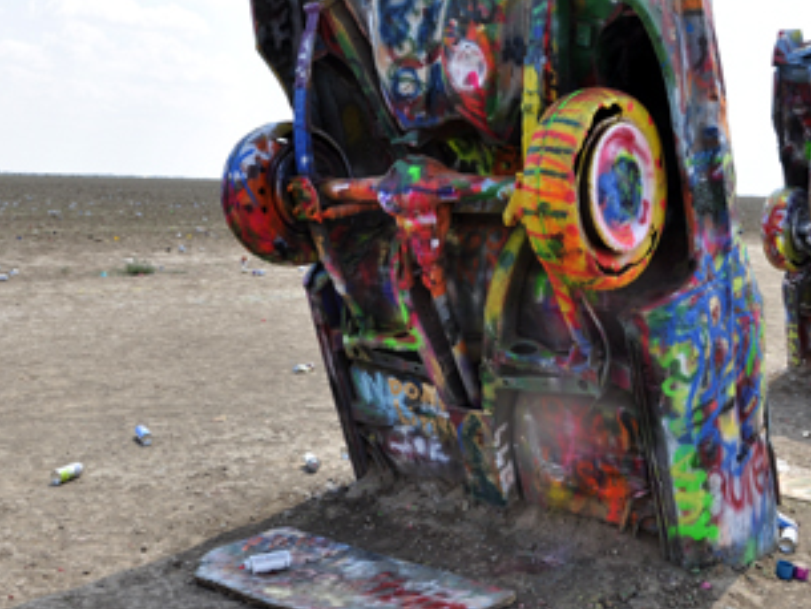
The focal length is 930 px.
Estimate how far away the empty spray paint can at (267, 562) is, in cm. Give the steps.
Opposite edges: (242, 567), (292, 558)
Actual size ≈ 23.1 cm
Size in the image = √((292 − 242)² + (567 − 558)²) = 51 px
Distance = focal length × actual size / size in the image = 930 × 23.1 / 51 = 421.2 cm
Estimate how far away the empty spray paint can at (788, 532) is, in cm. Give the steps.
Opposite edges: (785, 514), (786, 553)
Actual size ≈ 19.2 cm
Size in the image = √((786 − 785)² + (553 − 514)²) = 39 px
Distance = focal length × actual size / size in the image = 930 × 19.2 / 39 = 457.8 cm
